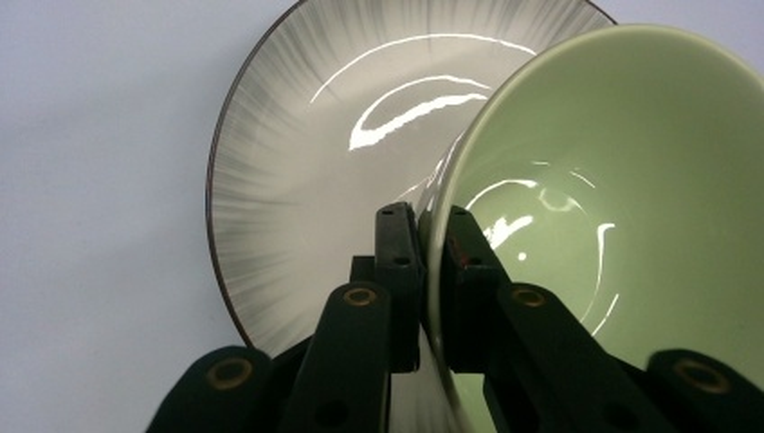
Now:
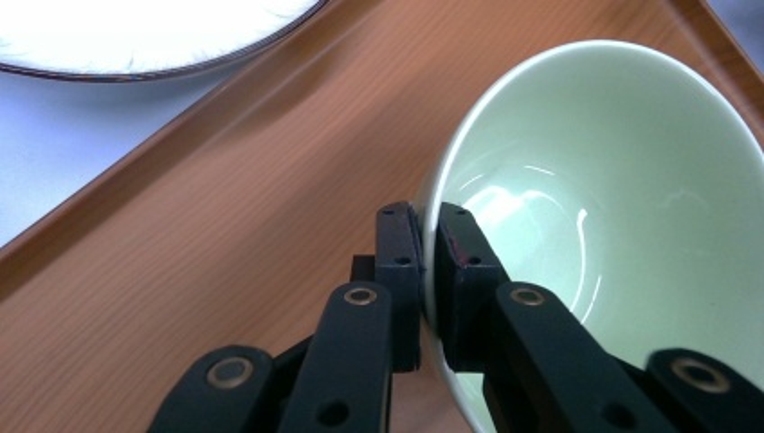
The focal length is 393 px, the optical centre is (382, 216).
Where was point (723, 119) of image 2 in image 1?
out of view
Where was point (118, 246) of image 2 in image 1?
out of view
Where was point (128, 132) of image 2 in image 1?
out of view
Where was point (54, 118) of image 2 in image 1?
hidden
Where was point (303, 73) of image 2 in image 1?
hidden
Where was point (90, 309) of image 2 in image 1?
out of view
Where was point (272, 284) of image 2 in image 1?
out of view
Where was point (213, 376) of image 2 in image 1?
on the gripper
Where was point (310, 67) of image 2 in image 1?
hidden
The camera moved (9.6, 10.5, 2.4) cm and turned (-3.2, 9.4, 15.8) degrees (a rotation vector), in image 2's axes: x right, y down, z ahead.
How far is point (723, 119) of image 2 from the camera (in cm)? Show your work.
Same point in image 1: out of view, so can't triangulate
Estimated depth ≈ 11.1 cm
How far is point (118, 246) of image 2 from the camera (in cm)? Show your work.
Same point in image 1: out of view, so can't triangulate
Estimated depth ≈ 12.7 cm
